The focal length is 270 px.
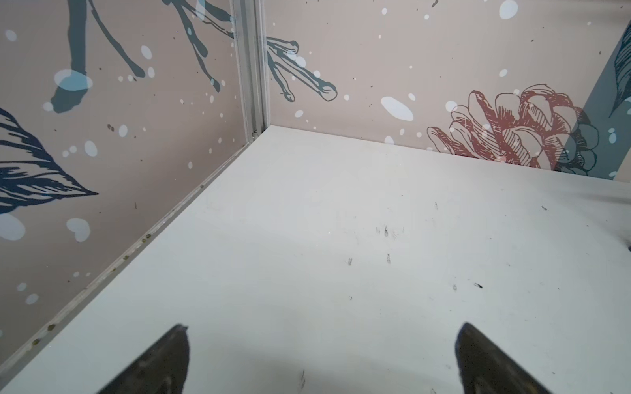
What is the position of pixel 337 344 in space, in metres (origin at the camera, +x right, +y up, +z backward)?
(0.017, -0.104, -0.209)

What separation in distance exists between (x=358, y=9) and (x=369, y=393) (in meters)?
0.467

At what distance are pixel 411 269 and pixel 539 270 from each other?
132mm

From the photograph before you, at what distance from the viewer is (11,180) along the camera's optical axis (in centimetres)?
21.6

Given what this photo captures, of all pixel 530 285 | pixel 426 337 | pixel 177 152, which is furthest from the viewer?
pixel 177 152

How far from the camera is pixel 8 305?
23.1 cm

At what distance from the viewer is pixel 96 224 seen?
0.949 ft

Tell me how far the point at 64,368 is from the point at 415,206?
34.8 centimetres

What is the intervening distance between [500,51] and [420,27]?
127mm

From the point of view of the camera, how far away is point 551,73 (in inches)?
15.44

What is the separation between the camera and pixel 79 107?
25.1 centimetres

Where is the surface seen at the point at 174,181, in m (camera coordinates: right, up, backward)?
(-0.201, 0.022, -0.385)

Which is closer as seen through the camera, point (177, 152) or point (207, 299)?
point (207, 299)

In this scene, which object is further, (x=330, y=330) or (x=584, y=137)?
(x=584, y=137)

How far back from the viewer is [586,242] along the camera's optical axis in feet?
0.983

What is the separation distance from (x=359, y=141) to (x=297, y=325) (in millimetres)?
333

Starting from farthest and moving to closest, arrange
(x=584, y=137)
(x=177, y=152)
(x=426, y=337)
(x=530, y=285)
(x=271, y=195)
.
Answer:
(x=584, y=137) > (x=177, y=152) > (x=271, y=195) > (x=530, y=285) > (x=426, y=337)

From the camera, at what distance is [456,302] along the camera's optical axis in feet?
0.783

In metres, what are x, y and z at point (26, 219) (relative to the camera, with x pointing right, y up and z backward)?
(-0.244, -0.018, -0.230)

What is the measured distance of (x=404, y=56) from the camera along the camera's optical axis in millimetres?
432

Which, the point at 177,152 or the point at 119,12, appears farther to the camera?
the point at 177,152

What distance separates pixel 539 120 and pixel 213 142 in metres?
0.545

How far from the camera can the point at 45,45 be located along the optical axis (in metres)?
0.217
